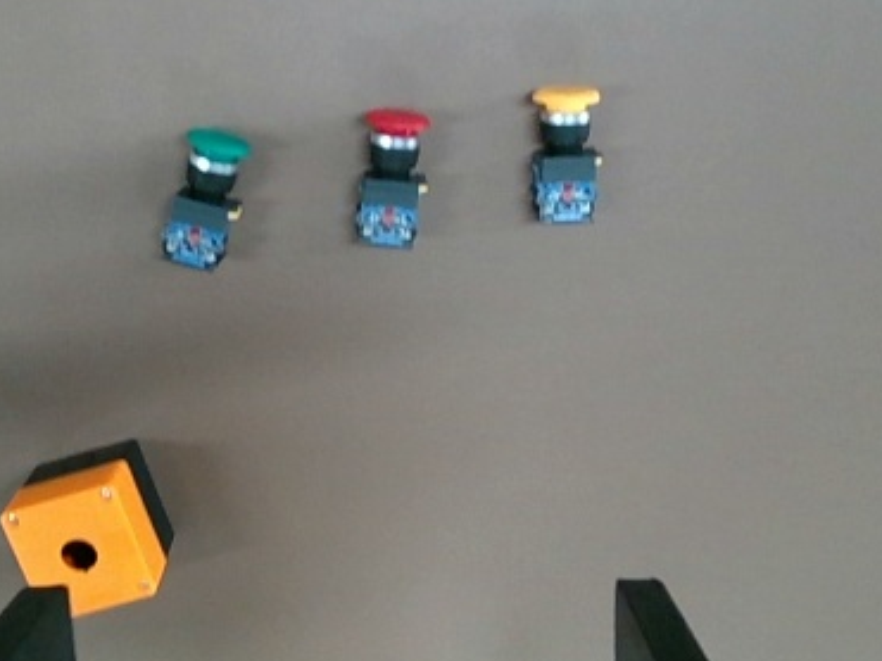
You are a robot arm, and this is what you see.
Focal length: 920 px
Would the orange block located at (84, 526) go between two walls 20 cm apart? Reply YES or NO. YES
